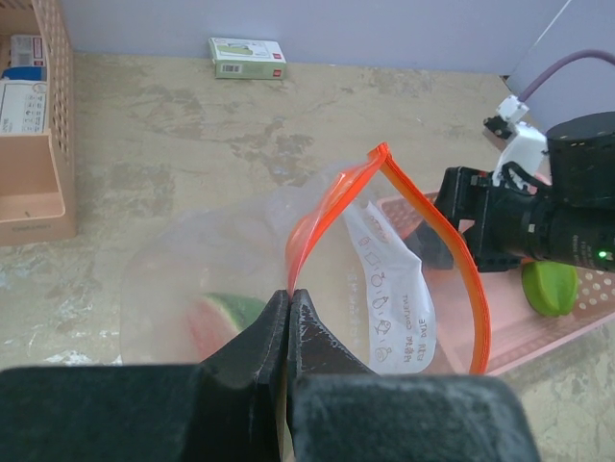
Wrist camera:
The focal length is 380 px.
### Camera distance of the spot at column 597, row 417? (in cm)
~44.5 cm

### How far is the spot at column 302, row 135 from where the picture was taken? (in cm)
~56.2 cm

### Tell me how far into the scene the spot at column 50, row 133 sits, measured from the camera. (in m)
~0.348 m

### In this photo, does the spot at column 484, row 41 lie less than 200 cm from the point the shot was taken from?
yes

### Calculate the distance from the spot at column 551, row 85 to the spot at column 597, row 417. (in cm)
~63.8 cm

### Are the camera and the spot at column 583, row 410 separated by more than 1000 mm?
no

